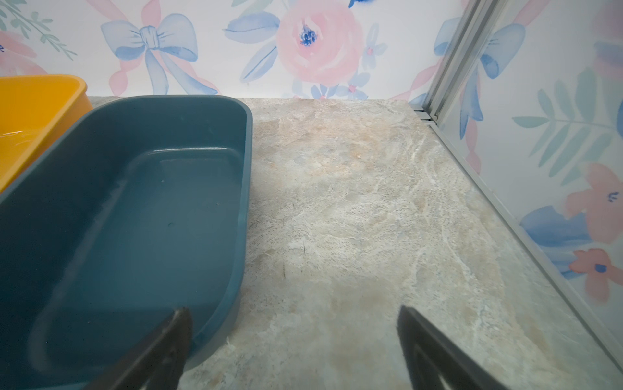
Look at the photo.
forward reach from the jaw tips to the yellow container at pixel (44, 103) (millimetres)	236
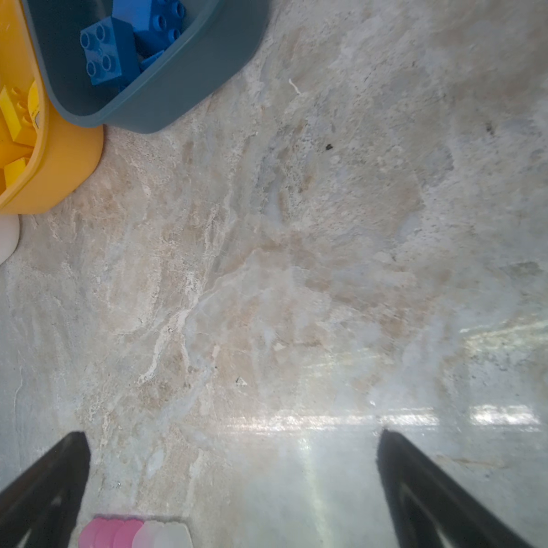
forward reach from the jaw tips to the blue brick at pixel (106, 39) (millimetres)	191
